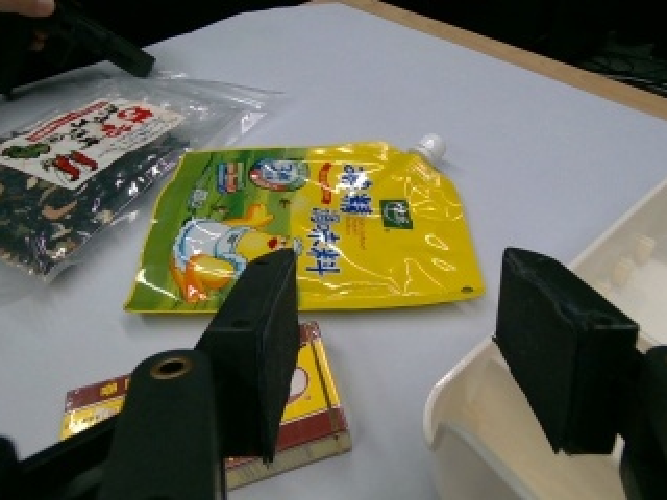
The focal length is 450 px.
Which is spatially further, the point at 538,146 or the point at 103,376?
the point at 538,146

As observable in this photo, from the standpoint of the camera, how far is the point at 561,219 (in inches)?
11.44

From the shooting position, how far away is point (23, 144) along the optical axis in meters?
0.37

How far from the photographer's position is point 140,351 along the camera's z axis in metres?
0.26

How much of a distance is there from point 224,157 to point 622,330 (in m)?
0.32

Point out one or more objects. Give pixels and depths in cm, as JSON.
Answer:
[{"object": "small red-and-yellow box", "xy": [317, 409], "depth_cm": 19.5}, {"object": "yellow spouted pouch", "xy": [324, 221], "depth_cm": 28.7}]

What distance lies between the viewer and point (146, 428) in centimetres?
5.6

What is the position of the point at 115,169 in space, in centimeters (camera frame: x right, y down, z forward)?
(-16.0, -5.9, 34.2)

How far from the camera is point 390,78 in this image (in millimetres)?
444

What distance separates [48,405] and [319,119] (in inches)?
11.34

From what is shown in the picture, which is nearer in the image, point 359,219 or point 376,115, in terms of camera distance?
point 359,219

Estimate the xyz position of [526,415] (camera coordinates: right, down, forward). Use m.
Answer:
(0.071, 0.061, 0.162)

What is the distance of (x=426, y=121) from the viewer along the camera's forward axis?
384mm

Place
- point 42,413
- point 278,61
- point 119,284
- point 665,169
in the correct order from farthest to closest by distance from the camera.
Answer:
1. point 278,61
2. point 665,169
3. point 119,284
4. point 42,413

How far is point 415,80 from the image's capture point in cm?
43.7

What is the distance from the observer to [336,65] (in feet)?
1.55

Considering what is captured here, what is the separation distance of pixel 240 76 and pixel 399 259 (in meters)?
0.31

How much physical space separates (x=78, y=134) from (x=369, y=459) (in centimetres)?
34.0
